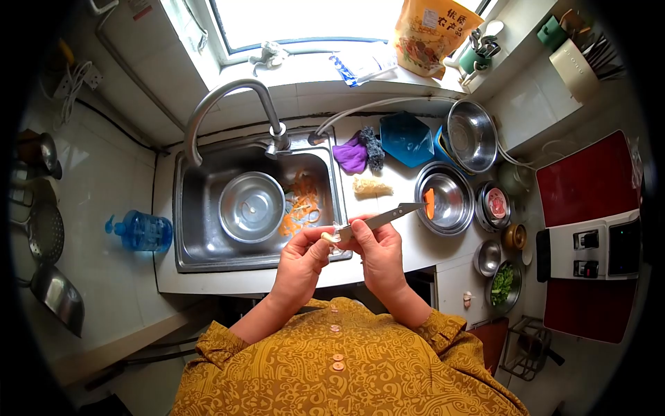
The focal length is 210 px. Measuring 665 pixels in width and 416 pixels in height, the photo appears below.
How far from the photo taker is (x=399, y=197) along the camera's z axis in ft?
2.152

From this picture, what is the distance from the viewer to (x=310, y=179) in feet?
2.640

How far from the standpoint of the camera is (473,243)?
0.649m

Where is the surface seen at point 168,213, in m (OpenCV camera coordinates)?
(-0.585, 0.009, 0.592)

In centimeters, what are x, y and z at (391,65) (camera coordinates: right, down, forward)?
(17.1, -42.3, 49.8)

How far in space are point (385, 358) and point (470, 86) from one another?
0.845 meters

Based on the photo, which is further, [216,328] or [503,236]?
[503,236]

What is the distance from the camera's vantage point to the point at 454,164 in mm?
619

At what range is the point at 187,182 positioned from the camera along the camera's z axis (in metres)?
0.681

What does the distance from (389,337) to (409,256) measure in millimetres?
443

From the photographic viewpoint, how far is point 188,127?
27.6cm

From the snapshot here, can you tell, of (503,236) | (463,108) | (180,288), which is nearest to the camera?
(180,288)

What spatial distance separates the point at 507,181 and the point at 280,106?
922mm

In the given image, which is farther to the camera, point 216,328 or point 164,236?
point 164,236

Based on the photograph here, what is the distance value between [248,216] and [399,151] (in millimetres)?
582

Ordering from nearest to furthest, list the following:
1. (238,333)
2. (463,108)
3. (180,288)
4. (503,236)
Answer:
1. (238,333)
2. (180,288)
3. (463,108)
4. (503,236)

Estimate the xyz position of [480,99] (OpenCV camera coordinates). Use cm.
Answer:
(54.6, -41.1, 56.6)

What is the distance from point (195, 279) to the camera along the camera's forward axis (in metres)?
0.562

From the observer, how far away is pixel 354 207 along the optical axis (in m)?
0.638

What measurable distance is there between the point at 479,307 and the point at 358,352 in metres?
0.700

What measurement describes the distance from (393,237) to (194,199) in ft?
2.568

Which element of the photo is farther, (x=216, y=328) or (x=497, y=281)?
(x=497, y=281)

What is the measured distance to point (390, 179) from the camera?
65.7 cm
